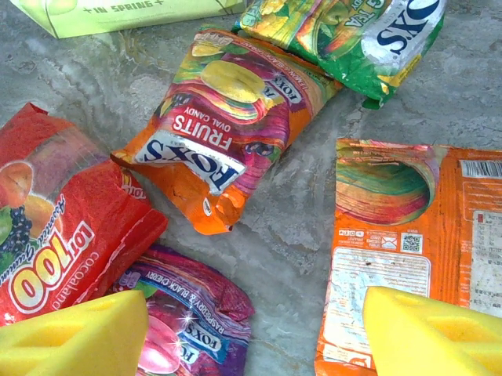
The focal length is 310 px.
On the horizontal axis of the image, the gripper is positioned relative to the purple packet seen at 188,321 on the right.
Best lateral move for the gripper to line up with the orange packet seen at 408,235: right.
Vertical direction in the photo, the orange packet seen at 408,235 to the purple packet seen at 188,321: down.
